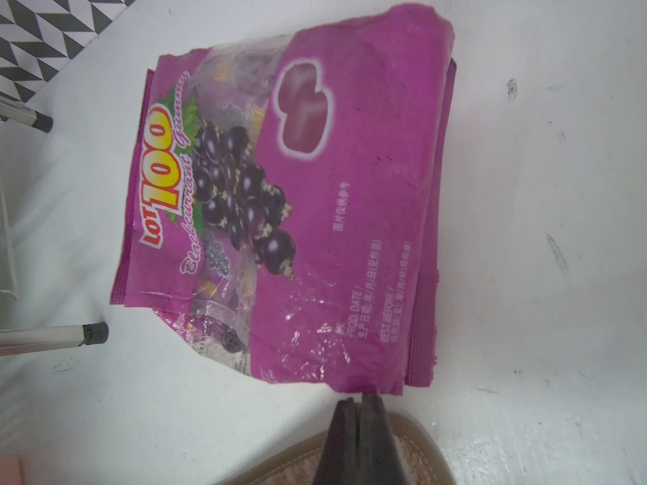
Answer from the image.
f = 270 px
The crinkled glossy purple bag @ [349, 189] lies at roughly 9.7 cm from the camera.
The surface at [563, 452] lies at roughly 10.7 cm from the camera.
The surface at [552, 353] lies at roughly 11.2 cm from the camera.
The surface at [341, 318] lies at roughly 9.3 cm from the camera.
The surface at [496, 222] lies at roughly 12.6 cm from the camera.
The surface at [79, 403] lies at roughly 22.1 cm from the camera.
